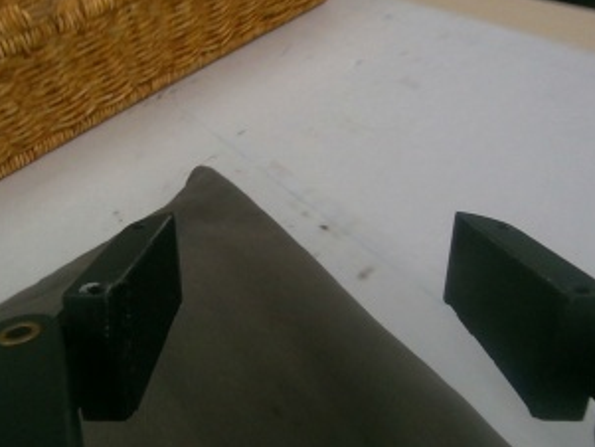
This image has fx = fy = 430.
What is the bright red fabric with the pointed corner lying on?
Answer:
The fabric is dark grey-brown, not red; it lies on a whitish surface.
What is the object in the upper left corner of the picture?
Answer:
It is part of a woven wicker basket.
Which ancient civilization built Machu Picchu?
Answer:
The Inca
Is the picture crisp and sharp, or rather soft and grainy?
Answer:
The picture is rather soft and grainy.
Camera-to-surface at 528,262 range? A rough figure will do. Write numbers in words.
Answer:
Eight centimetres.
